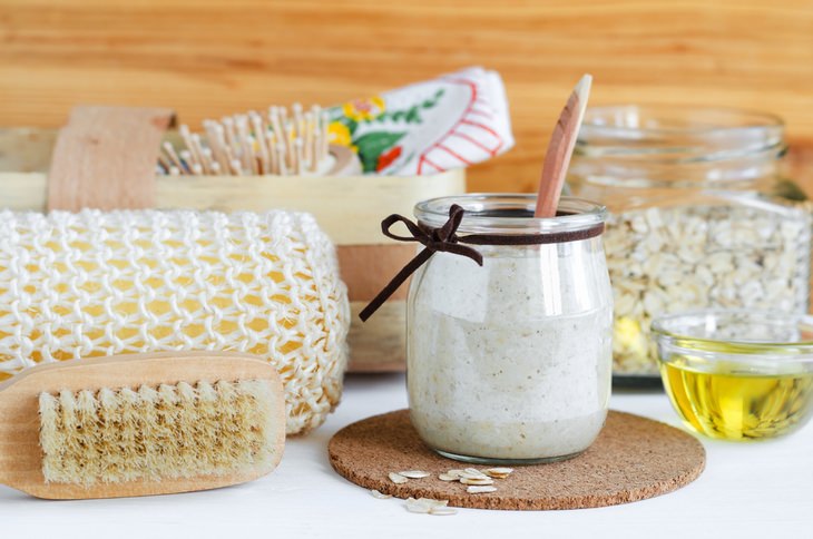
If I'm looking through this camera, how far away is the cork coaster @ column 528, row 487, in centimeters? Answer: 46 cm.
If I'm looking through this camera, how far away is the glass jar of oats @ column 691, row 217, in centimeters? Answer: 57 cm.
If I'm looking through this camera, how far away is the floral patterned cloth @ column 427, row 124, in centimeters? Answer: 61 cm.
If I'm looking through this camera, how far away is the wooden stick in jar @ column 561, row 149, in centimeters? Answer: 48 cm.
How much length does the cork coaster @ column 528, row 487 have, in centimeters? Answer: 11 cm.
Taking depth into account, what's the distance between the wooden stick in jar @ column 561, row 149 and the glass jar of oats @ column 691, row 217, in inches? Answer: 4 in.
